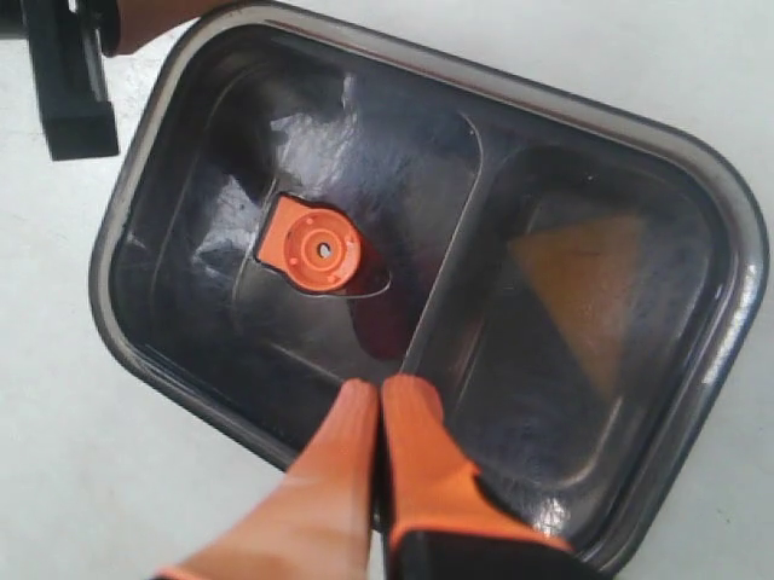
Operator: 0.07 meters of clearance, enough for the valve? Return JSON.
Robot: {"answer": true}
Operator: The cheese or the lid, which one's closer? Return JSON.
Robot: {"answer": "cheese"}
Operator: I'd like to know which is nearer the camera: the sausage or the valve. Return JSON.
Robot: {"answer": "valve"}
